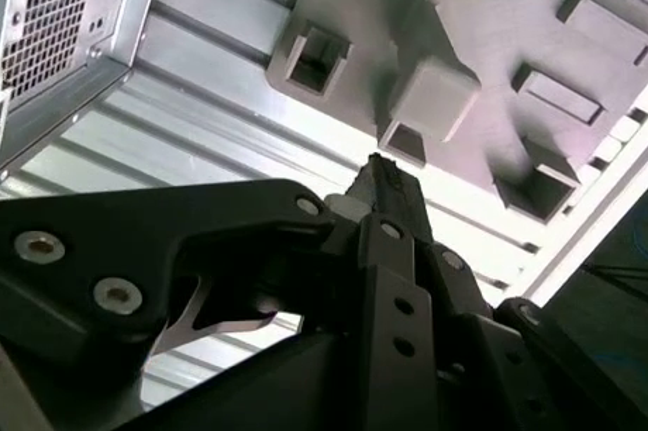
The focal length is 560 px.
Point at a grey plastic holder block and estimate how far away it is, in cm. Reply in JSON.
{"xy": [582, 13], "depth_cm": 31.7}
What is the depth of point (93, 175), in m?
0.41
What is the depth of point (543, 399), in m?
0.09
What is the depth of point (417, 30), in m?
0.29
